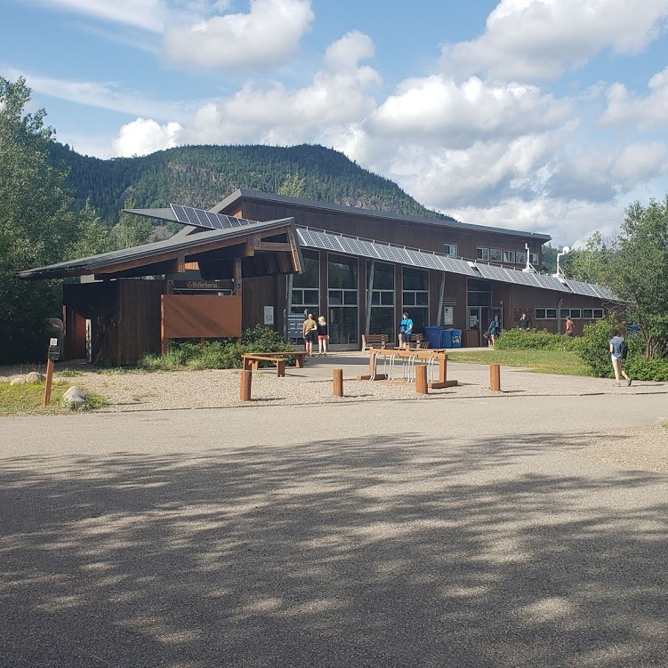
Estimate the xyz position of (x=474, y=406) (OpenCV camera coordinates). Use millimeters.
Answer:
(2796, 1433, 16675)

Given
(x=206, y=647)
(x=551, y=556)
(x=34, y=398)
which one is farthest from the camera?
(x=34, y=398)

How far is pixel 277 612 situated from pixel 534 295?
44.7 m

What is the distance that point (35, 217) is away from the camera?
41.5 m

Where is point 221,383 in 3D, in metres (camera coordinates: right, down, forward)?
(-2.78, 1.24, 20.81)

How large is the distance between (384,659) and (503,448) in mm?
6945

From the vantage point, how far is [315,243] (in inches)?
1485

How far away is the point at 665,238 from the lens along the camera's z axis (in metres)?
26.1

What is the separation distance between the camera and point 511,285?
46550 mm

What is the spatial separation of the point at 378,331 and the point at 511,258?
23373mm

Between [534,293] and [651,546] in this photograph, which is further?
[534,293]

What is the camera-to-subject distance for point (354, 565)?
5628 millimetres

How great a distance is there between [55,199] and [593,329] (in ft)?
98.2

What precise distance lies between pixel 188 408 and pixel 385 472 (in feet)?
26.6

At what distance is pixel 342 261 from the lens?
134ft

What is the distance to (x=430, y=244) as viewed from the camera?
179 feet

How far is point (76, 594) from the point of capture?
5.08m

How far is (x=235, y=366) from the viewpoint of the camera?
25.1 metres

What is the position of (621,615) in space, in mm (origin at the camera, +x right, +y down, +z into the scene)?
(1601, 1566, 4675)

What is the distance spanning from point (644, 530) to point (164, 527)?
149 inches

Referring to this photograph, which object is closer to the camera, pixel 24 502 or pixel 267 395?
pixel 24 502

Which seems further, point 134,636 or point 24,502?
point 24,502

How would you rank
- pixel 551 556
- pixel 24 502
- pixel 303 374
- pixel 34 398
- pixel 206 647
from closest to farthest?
1. pixel 206 647
2. pixel 551 556
3. pixel 24 502
4. pixel 34 398
5. pixel 303 374
